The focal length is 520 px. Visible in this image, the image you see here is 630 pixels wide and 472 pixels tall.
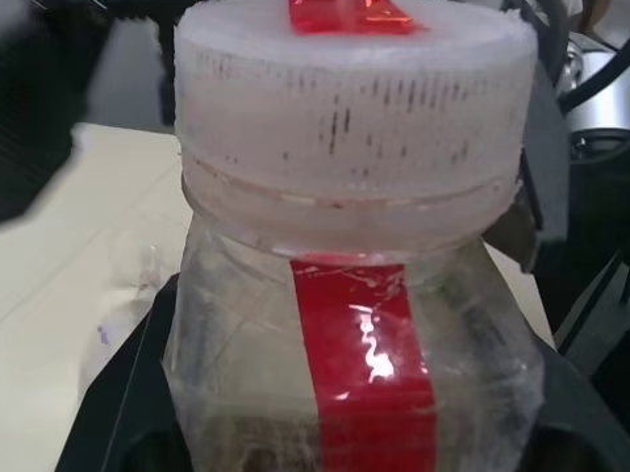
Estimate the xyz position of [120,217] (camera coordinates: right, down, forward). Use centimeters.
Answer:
(-18.0, -1.7, 46.8)

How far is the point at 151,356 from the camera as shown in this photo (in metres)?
0.065

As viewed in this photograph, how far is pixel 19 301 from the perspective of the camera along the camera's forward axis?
365 mm

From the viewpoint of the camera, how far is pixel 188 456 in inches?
2.39

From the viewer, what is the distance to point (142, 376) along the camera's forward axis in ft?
0.207

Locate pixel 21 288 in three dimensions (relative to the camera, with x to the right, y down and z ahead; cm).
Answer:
(-22.2, 4.0, 37.6)

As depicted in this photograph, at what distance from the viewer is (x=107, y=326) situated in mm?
347

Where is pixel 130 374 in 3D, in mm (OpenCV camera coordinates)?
(-23, 17, 64)

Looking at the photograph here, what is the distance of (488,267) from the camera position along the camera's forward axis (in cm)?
6.8

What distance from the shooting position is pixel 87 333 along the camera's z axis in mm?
343

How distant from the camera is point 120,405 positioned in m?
0.060

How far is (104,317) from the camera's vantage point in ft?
1.168
